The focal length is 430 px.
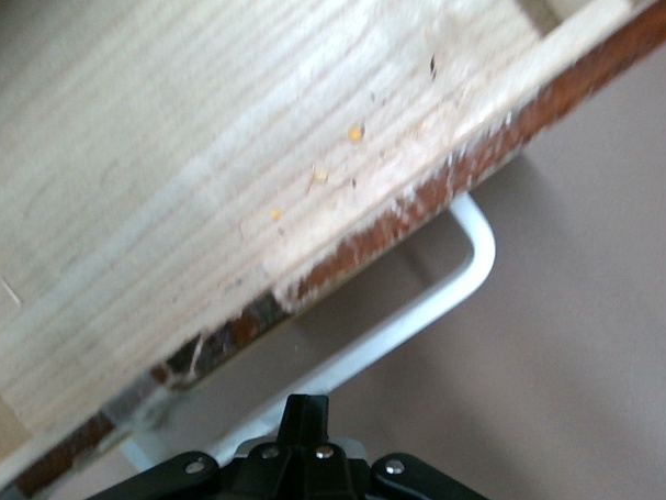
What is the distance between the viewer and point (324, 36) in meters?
0.170

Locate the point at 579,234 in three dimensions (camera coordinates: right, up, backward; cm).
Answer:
(15.3, 1.0, -26.2)

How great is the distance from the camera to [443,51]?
0.164 m

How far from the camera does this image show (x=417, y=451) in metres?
0.288

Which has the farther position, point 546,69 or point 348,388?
point 348,388

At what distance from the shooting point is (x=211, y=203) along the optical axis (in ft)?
0.605

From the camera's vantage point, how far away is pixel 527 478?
0.275 metres

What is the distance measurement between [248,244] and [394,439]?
0.619 feet

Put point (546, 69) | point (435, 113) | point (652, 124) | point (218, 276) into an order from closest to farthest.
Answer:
point (546, 69)
point (435, 113)
point (218, 276)
point (652, 124)

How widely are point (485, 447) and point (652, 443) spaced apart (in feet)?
0.326

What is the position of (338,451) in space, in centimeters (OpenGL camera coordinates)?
(0.2, -5.6, -11.6)

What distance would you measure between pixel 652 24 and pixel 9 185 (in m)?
0.251

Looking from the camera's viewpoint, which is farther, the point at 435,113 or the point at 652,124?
the point at 652,124

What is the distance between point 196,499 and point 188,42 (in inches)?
6.61

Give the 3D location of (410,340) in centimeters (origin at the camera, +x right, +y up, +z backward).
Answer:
(5.2, -6.1, -28.5)

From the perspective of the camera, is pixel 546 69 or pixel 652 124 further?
pixel 652 124

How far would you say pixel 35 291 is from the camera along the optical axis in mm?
202

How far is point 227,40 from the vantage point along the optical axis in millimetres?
175

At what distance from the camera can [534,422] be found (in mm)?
273

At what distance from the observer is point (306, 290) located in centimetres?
11.8

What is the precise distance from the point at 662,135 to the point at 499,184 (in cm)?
9.5

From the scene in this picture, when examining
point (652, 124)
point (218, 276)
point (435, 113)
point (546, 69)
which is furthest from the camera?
point (652, 124)

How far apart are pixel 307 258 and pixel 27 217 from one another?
0.159 metres
